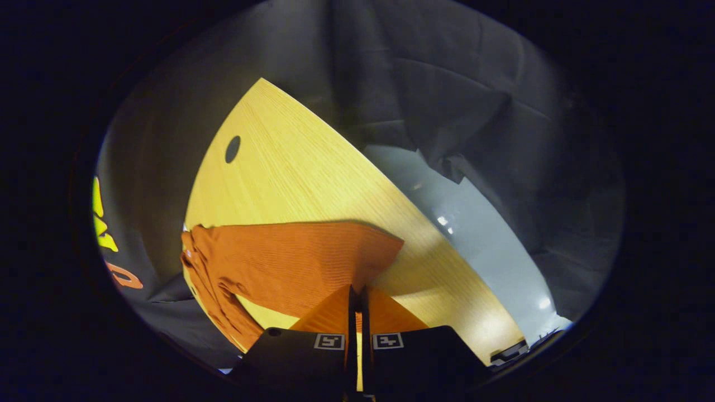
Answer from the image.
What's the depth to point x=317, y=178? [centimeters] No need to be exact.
About 18cm from the camera.
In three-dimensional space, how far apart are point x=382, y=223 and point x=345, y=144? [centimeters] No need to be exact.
I get 9cm.
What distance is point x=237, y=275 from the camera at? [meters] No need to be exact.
Maybe 0.21m.
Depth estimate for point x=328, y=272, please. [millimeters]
Maybe 156mm.
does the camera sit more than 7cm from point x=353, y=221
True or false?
true
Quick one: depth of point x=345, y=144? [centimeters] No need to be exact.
The depth is 17cm.
